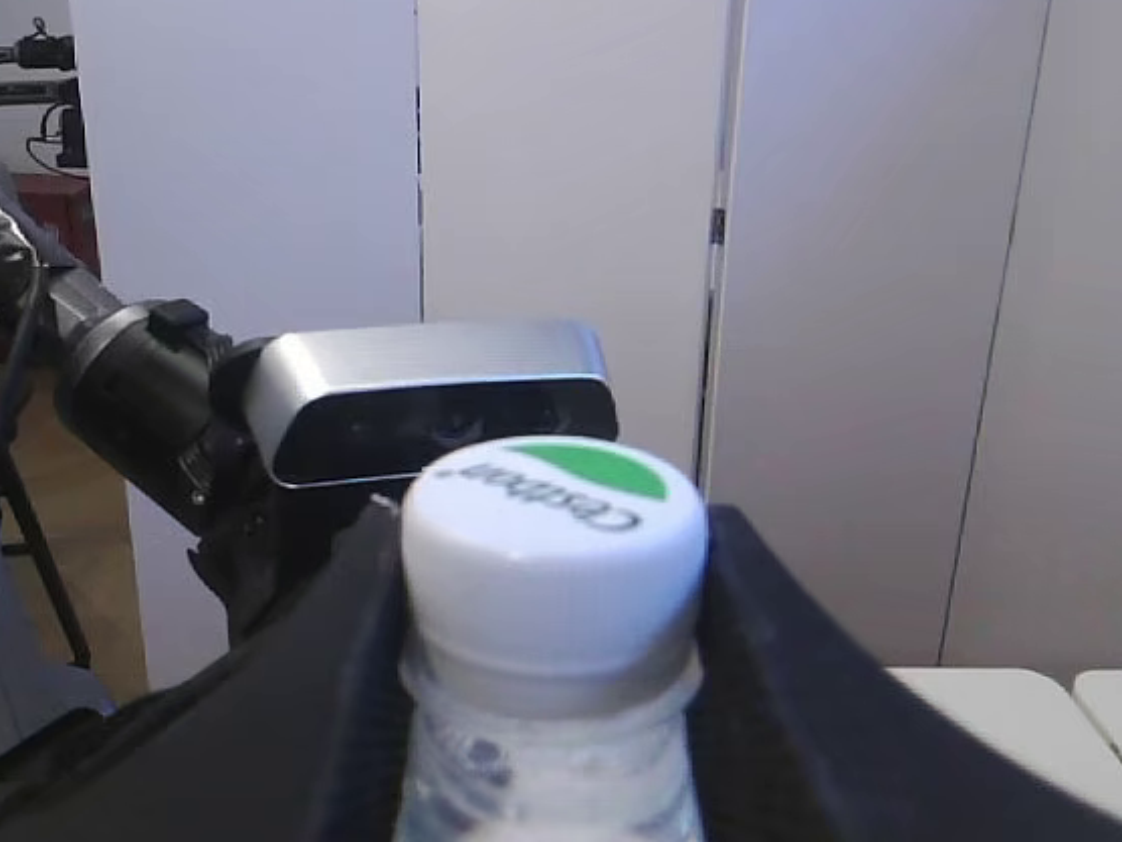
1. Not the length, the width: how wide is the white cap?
Close to 1.1 inches.
